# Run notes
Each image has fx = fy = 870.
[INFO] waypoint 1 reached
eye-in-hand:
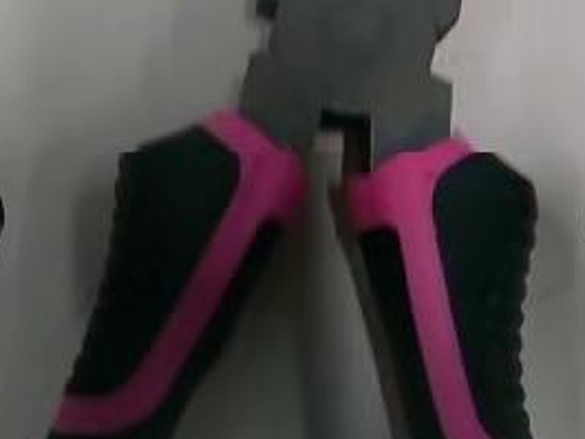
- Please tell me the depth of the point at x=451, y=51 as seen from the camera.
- roughly 4.7 inches
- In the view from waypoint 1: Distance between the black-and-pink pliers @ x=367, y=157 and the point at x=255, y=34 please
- roughly 1.1 inches
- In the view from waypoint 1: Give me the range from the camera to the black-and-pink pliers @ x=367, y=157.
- roughly 3.9 inches
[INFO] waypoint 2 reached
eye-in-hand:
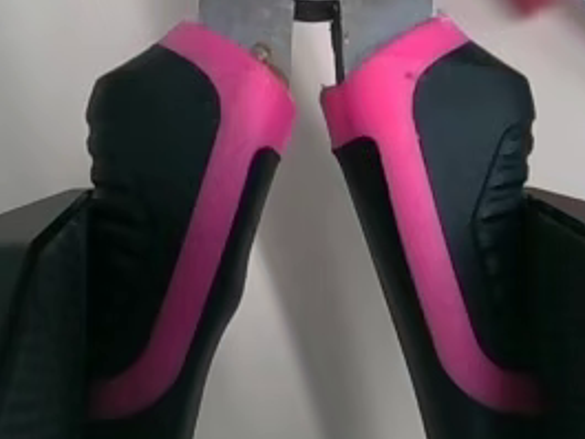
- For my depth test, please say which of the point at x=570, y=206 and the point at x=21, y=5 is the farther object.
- the point at x=21, y=5
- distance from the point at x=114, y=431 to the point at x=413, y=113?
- roughly 1.8 inches
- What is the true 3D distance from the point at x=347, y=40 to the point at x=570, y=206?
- roughly 1.1 inches
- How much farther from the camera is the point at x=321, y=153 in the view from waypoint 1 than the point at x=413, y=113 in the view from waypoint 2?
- 0.8 inches
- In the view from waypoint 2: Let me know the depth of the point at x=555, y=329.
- roughly 3.4 inches
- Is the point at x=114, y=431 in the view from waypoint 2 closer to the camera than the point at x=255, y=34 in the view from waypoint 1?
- yes
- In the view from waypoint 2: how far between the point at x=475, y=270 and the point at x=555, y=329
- roughly 0.4 inches
